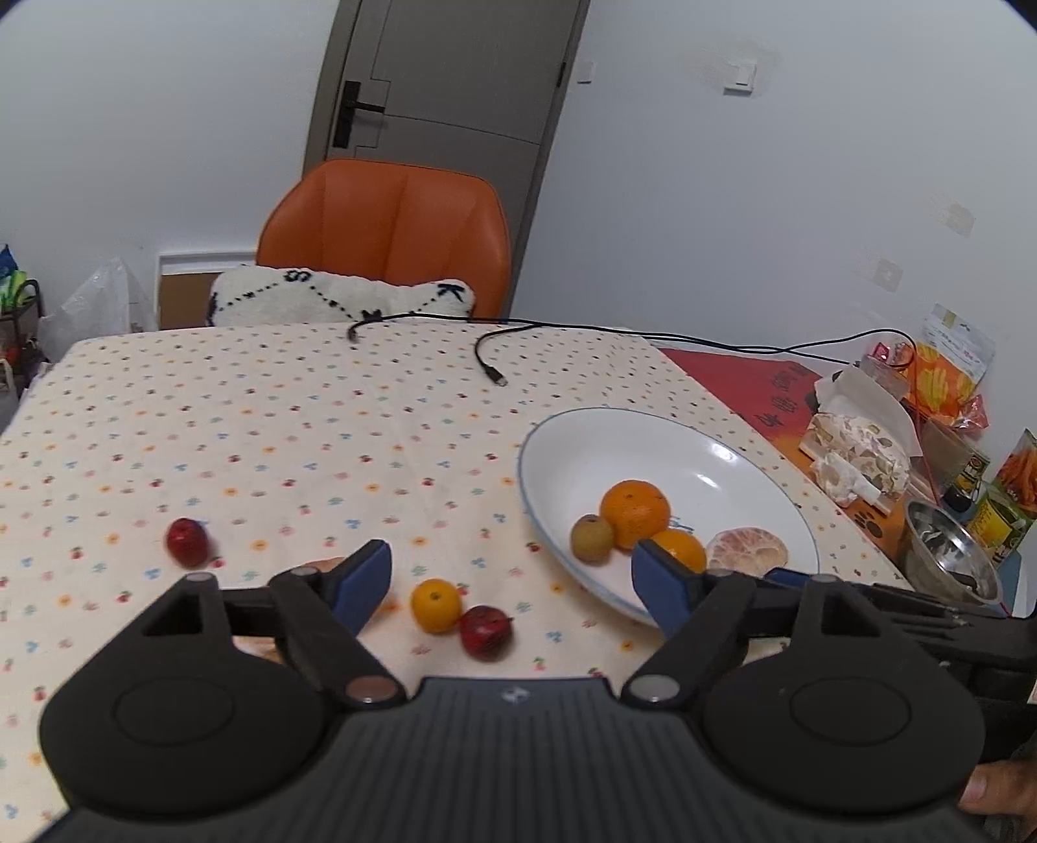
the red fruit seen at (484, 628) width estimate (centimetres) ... 2.4
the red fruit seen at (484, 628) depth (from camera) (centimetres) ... 20.4
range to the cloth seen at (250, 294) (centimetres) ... 71.3
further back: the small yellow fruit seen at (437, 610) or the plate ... plate
